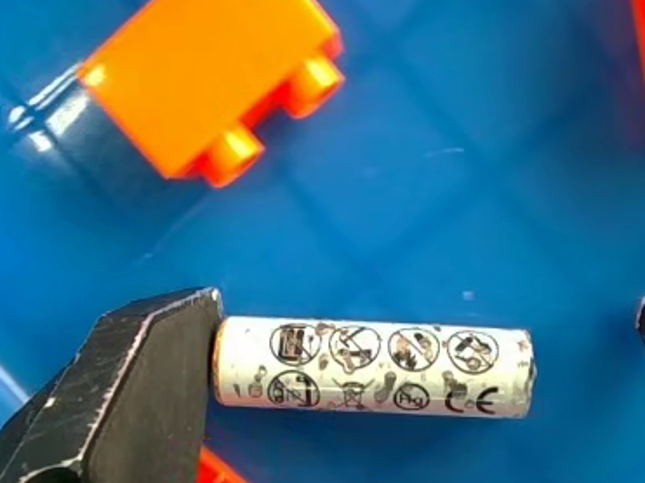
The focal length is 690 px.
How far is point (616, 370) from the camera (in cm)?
11.2
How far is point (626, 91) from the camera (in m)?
0.105
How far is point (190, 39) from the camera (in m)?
0.091
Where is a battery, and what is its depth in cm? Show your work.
Position in the image: (273, 362)
Edge pixels: (371, 410), (375, 322)
Span in the image = sqrt((375 - 371)^2 + (410 - 322)^2) = 88 px
True span ≈ 1.3 cm
Distance = focal length * true span / span in the image = 690 * 1.3 / 88 = 10.2 cm
